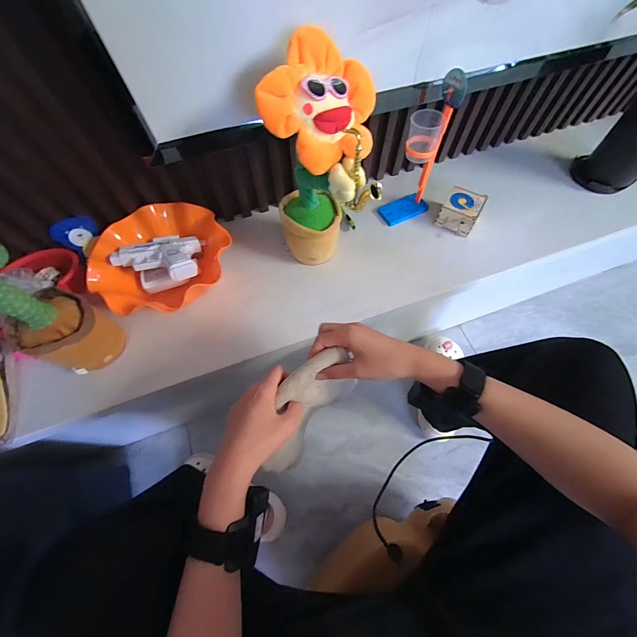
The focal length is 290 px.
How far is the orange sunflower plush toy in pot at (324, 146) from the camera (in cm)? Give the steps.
Endpoints: (289, 39), (334, 253)
Actual span ≈ 32.2 cm
Span in pixels = √((334 - 289)² + (253 - 39)²) = 219 px
Depth = focal length × actual span / span in pixels = 290 × 32.2 / 219 = 42.6 cm
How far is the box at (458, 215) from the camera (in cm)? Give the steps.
Endpoints: (470, 191), (450, 231)
Actual span ≈ 9.3 cm
Span in pixels = √((470 - 450)² + (231 - 191)²) = 45 px
Depth = focal length × actual span / span in pixels = 290 × 9.3 / 45 = 59.9 cm
